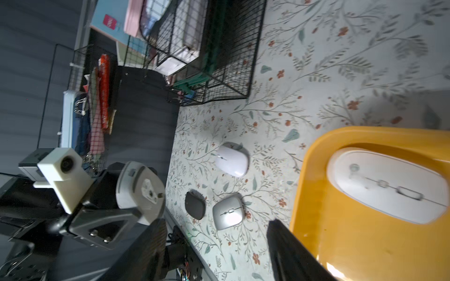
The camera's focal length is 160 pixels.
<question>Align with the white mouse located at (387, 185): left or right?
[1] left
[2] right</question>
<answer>[2] right</answer>
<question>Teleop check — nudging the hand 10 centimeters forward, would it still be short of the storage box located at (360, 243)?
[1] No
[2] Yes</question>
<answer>[1] No</answer>
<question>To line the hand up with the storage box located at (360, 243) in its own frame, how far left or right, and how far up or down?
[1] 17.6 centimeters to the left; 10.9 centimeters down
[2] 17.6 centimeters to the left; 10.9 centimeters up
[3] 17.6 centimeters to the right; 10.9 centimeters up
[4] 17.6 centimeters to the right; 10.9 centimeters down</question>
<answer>[4] 17.6 centimeters to the right; 10.9 centimeters down</answer>
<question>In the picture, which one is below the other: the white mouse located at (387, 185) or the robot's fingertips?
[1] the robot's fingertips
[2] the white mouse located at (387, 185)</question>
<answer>[1] the robot's fingertips</answer>
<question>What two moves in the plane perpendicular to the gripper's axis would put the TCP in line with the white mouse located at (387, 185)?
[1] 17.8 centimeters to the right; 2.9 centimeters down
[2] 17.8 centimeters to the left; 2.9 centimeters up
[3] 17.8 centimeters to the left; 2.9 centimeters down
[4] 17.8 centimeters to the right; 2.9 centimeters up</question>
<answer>[1] 17.8 centimeters to the right; 2.9 centimeters down</answer>
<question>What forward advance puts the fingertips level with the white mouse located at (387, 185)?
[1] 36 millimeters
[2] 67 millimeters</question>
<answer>[2] 67 millimeters</answer>
